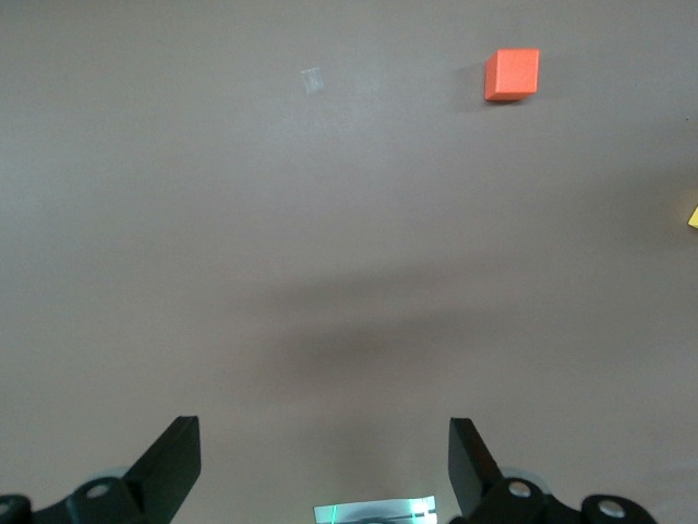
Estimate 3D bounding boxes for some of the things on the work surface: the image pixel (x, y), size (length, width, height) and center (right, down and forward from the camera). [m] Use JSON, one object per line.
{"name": "orange cube", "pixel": [512, 73], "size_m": [0.056, 0.053, 0.050], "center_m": [0.195, -0.225, 0.516]}

